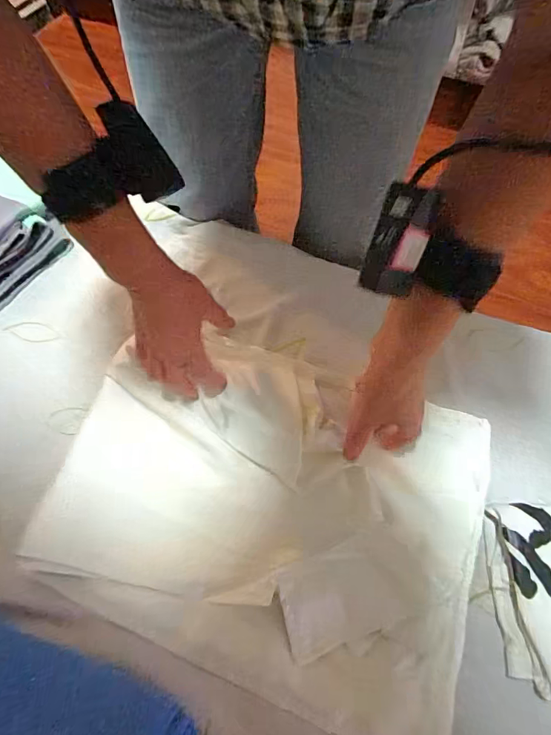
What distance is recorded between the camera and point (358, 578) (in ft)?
1.14

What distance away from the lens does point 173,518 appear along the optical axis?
1.327 feet

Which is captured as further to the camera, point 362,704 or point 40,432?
point 40,432

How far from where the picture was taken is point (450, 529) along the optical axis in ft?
1.20

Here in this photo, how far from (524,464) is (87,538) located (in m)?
0.41

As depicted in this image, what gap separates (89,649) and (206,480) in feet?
0.53

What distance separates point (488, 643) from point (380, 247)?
32.0 centimetres

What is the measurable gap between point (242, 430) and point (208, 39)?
0.36 meters

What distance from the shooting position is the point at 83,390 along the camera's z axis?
462 millimetres

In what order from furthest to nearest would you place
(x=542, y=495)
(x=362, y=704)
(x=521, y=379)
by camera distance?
(x=521, y=379), (x=542, y=495), (x=362, y=704)

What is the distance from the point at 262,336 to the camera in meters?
0.48

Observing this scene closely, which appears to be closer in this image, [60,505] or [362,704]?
[362,704]

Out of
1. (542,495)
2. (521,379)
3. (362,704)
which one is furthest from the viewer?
(521,379)

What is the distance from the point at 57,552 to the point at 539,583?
0.41 m

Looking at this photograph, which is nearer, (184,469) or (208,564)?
(208,564)

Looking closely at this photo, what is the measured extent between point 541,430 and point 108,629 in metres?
0.44

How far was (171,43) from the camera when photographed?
397mm

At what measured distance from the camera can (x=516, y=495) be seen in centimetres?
36.7

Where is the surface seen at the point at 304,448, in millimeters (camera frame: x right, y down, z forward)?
(27, 75, 391)

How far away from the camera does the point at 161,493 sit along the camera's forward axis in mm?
416

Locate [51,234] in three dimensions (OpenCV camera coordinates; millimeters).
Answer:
(-282, -167, 545)

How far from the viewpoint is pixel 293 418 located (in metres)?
0.41

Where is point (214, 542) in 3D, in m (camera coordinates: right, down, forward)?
(-0.055, 0.159, 0.386)
